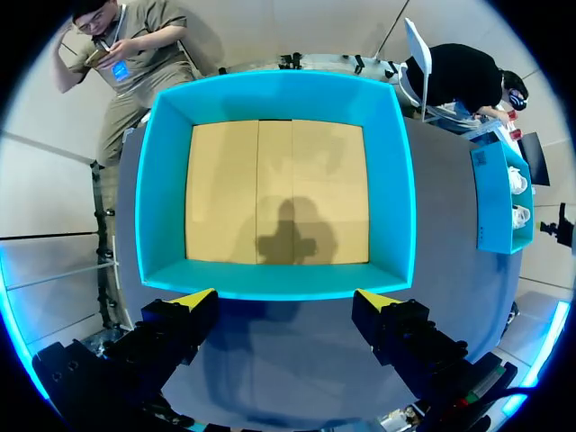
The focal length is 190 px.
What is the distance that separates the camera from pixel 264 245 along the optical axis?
33.8cm

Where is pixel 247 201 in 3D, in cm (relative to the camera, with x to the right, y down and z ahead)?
(-6.9, -3.5, 33.8)

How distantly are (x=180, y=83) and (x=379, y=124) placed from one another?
88.1 centimetres

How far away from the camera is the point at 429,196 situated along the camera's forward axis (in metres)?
0.346

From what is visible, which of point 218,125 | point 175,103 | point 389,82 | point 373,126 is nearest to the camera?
point 175,103

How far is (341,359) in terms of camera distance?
344 millimetres

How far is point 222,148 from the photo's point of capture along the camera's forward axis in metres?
0.336

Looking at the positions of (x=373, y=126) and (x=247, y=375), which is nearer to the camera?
(x=373, y=126)

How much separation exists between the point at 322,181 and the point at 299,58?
1.387m

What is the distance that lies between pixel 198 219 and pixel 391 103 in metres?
0.386

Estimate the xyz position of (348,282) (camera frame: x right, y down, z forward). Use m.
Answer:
(0.083, 0.082, 0.235)

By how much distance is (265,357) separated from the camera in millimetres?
343

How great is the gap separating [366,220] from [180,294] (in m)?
0.412

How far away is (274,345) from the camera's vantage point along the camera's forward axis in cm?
34.3

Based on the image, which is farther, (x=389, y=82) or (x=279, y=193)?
(x=389, y=82)

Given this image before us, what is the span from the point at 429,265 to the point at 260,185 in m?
0.419

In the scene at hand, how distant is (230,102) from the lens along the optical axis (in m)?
0.270

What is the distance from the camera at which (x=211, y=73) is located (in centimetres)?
102.1

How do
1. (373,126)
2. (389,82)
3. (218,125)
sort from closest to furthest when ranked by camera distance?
(373,126), (218,125), (389,82)

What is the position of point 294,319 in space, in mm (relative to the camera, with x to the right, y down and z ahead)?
(17, 198, 343)

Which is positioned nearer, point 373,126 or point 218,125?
point 373,126

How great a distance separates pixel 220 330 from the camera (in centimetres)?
34.2

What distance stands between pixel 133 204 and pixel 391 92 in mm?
556
